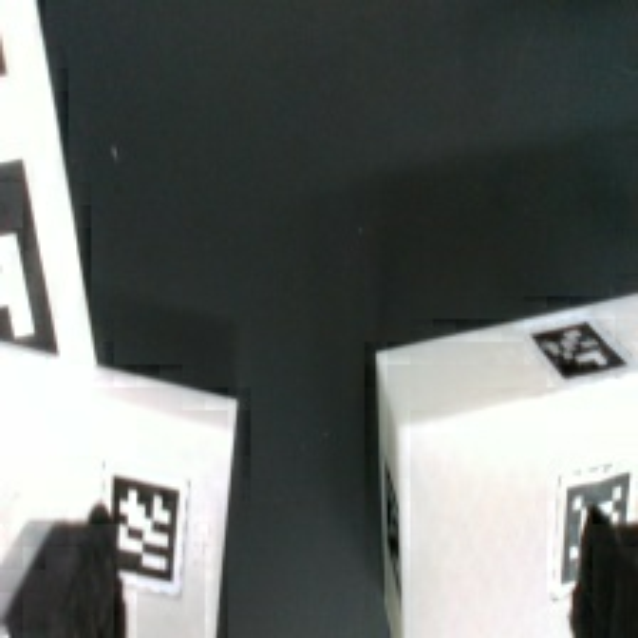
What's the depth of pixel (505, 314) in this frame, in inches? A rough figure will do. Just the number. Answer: 6
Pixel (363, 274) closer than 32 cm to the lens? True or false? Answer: true
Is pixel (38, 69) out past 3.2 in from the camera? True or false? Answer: true
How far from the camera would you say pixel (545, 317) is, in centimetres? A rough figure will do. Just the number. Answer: 16
